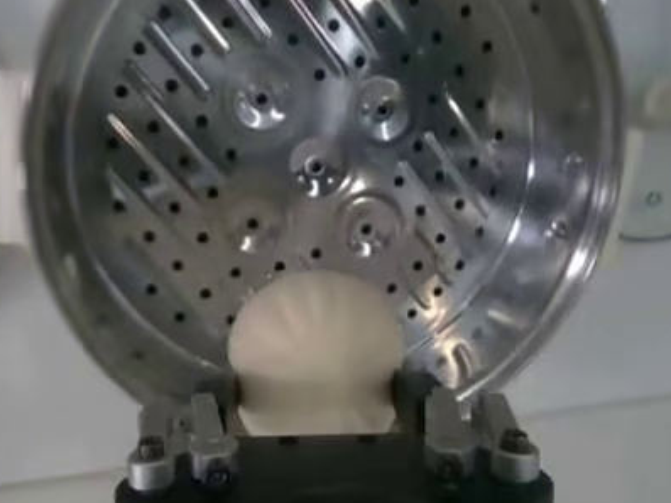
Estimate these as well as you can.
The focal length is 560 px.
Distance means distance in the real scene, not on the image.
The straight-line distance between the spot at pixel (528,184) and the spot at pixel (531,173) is 0.8 centimetres.
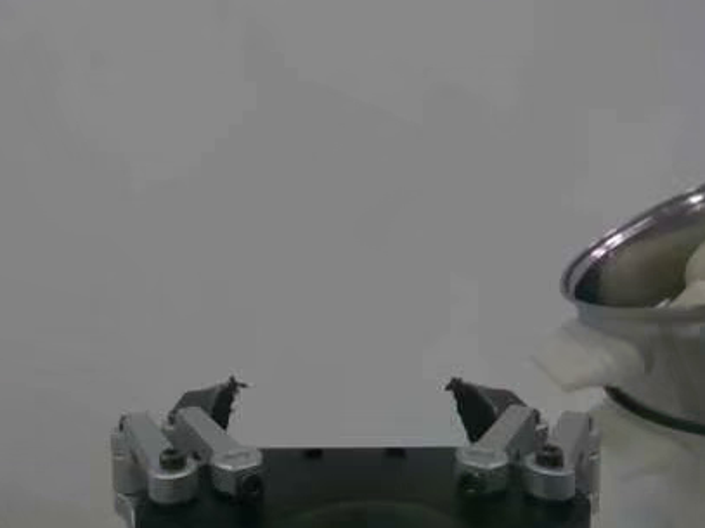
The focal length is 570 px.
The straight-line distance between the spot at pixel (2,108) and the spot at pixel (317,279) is 35.8 centimetres.
